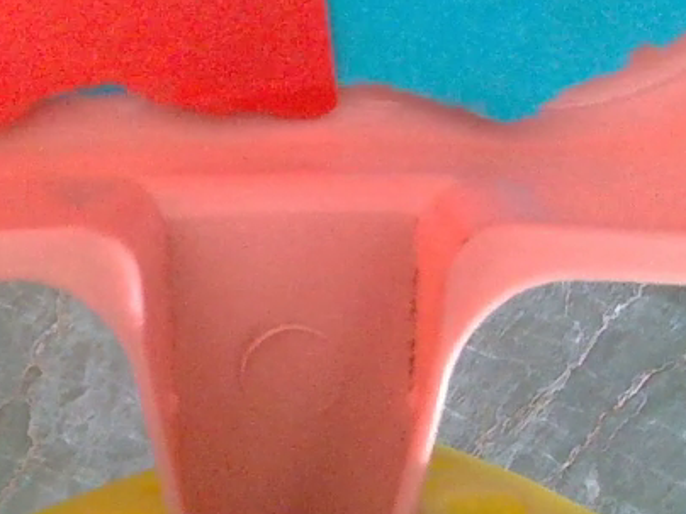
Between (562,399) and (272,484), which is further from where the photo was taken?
(562,399)

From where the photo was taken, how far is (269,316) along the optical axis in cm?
6.2

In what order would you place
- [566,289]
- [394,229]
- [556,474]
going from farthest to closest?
[556,474]
[566,289]
[394,229]

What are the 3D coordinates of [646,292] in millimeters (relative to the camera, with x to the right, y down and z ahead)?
(98, 11, 226)

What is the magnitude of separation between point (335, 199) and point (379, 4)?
0.023 metres

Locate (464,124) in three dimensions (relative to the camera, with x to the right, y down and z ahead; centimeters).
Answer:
(1.3, -1.4, 7.3)

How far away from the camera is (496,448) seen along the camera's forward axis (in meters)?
0.238

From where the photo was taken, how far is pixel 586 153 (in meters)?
0.071

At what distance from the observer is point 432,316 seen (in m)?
0.058

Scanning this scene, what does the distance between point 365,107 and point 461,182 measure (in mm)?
16

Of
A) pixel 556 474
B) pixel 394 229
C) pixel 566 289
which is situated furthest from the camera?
pixel 556 474

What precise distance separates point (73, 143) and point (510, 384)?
19.0cm

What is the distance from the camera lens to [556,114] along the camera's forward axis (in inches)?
2.98

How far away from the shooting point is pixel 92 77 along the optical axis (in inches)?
2.70

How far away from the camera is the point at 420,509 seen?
0.240 ft

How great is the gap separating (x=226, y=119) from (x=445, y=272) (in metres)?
0.031

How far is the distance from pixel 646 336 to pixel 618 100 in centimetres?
17.6

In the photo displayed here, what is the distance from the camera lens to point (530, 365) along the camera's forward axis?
0.229 meters

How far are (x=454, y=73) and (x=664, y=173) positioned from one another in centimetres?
2.3

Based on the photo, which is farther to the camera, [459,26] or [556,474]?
[556,474]

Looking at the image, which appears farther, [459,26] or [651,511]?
[651,511]

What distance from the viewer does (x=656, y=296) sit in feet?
0.745

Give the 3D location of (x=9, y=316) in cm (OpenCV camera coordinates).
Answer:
(-10.2, 1.8, 19.6)
